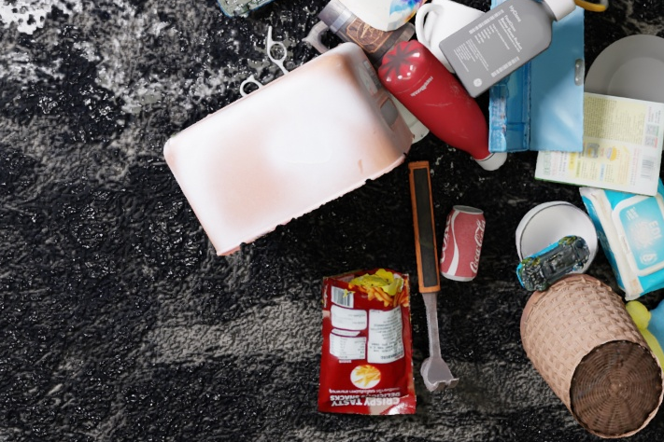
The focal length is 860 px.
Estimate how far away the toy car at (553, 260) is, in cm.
116.6
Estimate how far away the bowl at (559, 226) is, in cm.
121.5
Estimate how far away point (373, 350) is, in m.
1.152
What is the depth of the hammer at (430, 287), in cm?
117.0
